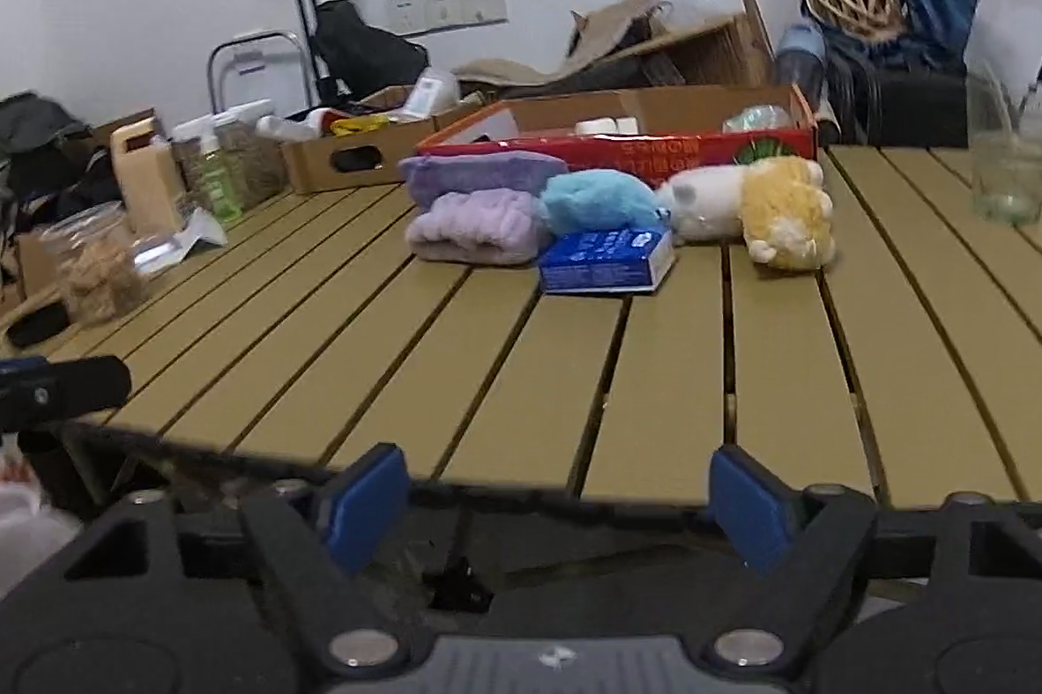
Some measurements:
- If a tracker's offset is estimated x minus true x (rightward positive), and it put the estimate on the purple pouch when the truth was the yellow plush at (788, 212), is the offset negative or positive?
- Negative.
- From the camera's view, which of left or right makes the statement 'the yellow plush at (788, 212) lies to the ___ of the blue packet at (607, 261)' true?
- Right.
